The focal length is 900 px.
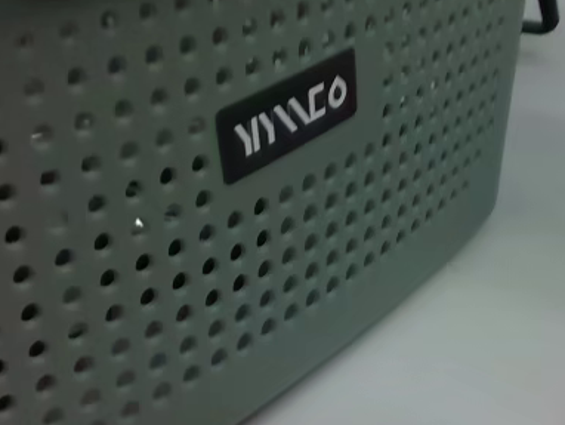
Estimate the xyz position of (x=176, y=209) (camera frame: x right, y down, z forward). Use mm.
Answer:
(-27, -1, 232)

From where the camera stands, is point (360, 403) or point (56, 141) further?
point (360, 403)

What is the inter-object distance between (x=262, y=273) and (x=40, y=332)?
74 millimetres

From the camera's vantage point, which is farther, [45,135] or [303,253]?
[303,253]

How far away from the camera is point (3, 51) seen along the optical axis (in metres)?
0.185

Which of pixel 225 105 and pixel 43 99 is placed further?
pixel 225 105

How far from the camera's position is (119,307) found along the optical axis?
0.746ft

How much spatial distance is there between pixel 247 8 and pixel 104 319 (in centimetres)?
8.5

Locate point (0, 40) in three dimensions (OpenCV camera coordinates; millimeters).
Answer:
(-55, -34, 184)

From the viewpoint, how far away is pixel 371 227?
30.2cm

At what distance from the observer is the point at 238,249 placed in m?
0.255

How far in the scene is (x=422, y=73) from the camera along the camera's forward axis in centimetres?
30.2

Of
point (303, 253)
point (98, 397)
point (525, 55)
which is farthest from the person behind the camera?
point (525, 55)

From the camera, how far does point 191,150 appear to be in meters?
0.228

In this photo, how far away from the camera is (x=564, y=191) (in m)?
0.440

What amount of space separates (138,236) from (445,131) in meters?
0.148

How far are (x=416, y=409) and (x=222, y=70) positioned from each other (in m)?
0.137

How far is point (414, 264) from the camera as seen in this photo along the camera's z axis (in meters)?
0.339

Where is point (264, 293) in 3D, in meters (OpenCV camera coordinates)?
(-0.006, 0.024, 0.269)

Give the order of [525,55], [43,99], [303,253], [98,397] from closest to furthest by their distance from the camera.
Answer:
[43,99] → [98,397] → [303,253] → [525,55]

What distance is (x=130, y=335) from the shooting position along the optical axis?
232mm

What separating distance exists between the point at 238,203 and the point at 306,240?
0.036m

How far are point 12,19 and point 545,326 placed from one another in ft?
0.760
